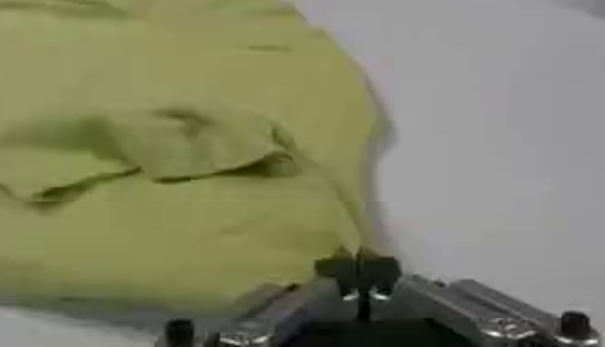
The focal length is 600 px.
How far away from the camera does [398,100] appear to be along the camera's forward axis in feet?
1.32

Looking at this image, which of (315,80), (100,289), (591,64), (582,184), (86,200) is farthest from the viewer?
(591,64)

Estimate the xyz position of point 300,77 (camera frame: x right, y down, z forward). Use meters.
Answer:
(-0.001, -0.064, 0.398)

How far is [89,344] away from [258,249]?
0.08m

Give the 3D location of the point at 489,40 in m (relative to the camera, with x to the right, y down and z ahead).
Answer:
(0.156, -0.110, 0.486)

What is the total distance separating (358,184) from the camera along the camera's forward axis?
0.33m

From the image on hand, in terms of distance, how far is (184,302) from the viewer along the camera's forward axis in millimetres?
256

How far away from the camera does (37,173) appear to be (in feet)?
1.00

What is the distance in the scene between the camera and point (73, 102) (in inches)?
13.71

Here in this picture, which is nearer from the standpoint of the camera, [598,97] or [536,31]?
[598,97]

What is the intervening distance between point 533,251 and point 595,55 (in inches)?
10.39

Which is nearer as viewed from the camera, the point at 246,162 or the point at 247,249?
the point at 247,249

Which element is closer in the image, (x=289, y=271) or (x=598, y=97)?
(x=289, y=271)

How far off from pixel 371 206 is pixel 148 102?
14.5 centimetres

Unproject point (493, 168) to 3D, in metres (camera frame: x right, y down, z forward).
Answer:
(0.114, -0.003, 0.353)

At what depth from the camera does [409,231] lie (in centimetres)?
30.6

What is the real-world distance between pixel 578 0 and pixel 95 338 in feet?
1.77

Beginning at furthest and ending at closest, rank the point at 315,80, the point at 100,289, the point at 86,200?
the point at 315,80, the point at 86,200, the point at 100,289

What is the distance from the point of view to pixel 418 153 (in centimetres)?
35.7

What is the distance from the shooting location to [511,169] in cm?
35.2

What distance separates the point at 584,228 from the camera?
0.32 metres

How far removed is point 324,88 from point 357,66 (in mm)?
37

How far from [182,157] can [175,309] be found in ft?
0.29
